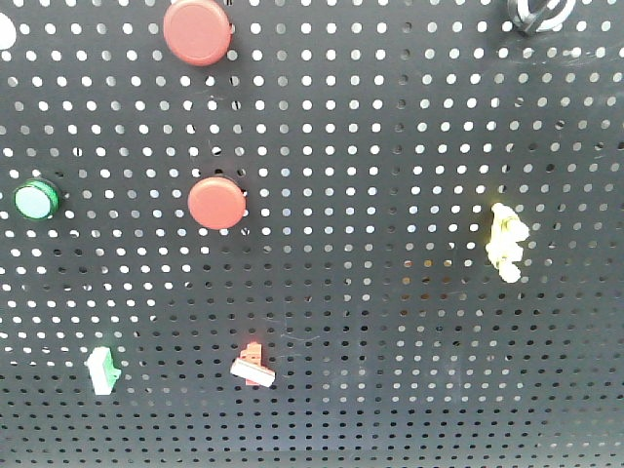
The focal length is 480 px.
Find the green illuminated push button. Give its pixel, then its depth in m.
(36, 199), 0.333 m
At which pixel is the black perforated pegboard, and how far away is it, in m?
(357, 233), 0.367 m
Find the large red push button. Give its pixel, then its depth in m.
(199, 33), 0.280 m
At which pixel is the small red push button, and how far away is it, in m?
(215, 203), 0.326 m
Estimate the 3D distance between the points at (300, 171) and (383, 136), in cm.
6.3
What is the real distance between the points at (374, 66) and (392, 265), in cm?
15.1
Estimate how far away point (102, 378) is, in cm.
40.3
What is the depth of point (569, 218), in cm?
36.5
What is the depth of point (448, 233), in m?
0.37
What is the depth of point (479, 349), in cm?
41.8
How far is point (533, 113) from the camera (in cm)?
32.9
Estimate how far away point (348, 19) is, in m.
0.30
